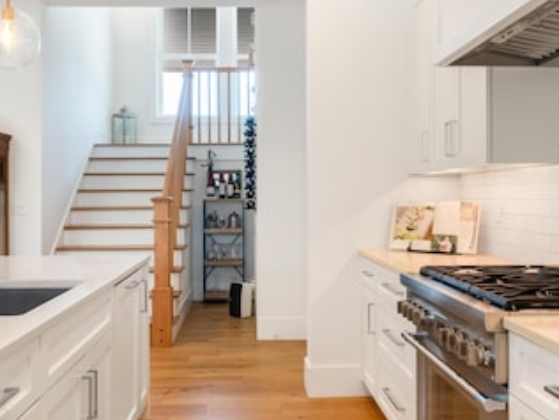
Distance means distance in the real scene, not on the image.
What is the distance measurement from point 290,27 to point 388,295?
302cm

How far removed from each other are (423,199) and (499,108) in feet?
4.13

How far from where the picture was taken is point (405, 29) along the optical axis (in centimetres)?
380

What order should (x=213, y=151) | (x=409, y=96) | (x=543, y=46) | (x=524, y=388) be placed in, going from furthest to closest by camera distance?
(x=213, y=151) > (x=409, y=96) > (x=543, y=46) > (x=524, y=388)

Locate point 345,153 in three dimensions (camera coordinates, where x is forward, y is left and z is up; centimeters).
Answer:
(383, -41, 35)

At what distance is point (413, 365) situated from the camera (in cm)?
268

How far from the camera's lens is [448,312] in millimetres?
2120

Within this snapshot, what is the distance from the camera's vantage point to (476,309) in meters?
1.85

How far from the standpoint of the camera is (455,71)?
2.99 m

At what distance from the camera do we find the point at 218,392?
386 centimetres

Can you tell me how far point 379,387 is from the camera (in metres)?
3.29

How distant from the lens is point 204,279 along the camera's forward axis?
7.04m

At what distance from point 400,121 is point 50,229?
144 inches

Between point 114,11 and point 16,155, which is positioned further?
point 114,11

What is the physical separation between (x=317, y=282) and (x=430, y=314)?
1571 millimetres

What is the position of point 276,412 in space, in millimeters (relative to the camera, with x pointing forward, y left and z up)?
(3563, 19, -1142)

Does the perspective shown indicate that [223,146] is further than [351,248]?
Yes

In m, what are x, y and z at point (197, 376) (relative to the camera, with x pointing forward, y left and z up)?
(4.18, 0.56, -1.11)

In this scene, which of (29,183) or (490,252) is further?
(29,183)

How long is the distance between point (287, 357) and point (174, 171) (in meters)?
2.14

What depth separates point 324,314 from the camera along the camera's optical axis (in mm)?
3841

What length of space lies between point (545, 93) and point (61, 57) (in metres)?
4.90

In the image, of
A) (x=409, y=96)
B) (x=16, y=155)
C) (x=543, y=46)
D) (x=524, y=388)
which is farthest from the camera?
(x=16, y=155)
